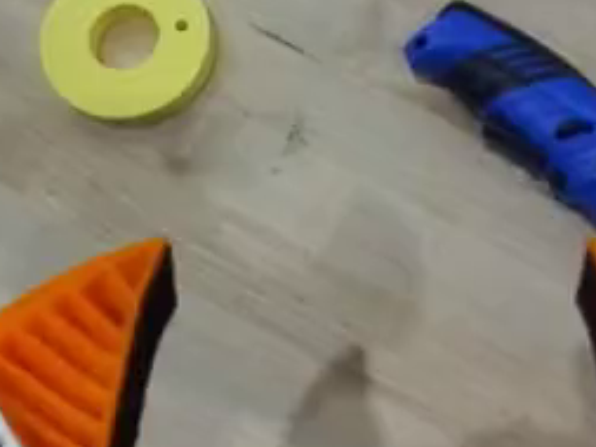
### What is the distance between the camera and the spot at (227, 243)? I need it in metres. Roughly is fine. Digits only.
0.43

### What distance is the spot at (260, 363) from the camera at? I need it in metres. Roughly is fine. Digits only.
0.42

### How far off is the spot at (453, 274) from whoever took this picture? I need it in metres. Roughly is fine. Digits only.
0.42

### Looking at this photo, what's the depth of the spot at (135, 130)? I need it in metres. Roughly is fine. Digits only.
0.45

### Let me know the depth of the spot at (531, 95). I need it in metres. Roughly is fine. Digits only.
0.39

